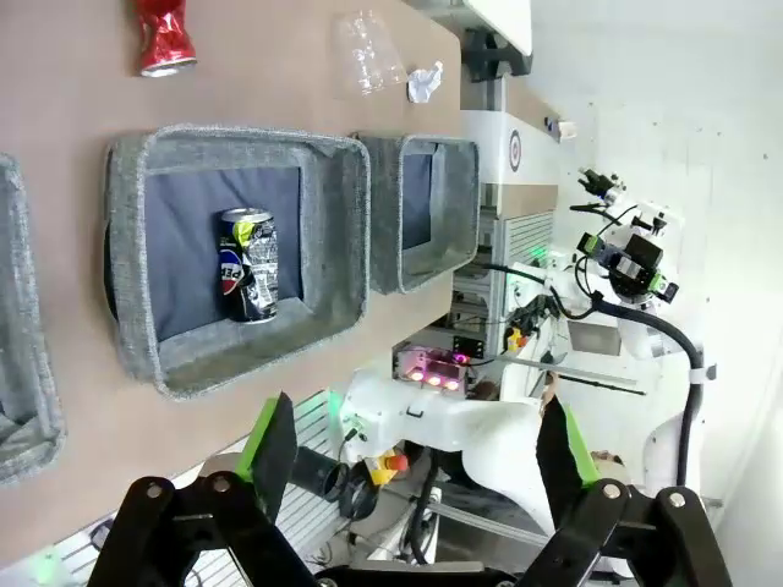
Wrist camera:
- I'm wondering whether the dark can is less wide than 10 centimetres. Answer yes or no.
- Yes
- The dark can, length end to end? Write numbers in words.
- Eleven centimetres
